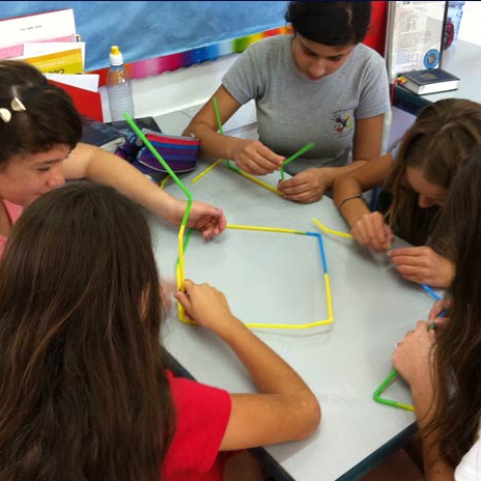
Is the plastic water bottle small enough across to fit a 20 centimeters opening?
Yes
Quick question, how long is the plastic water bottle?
End to end, the plastic water bottle spans about 22 centimeters.
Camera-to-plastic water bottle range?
Measured from the camera, the plastic water bottle is 247 centimeters away.
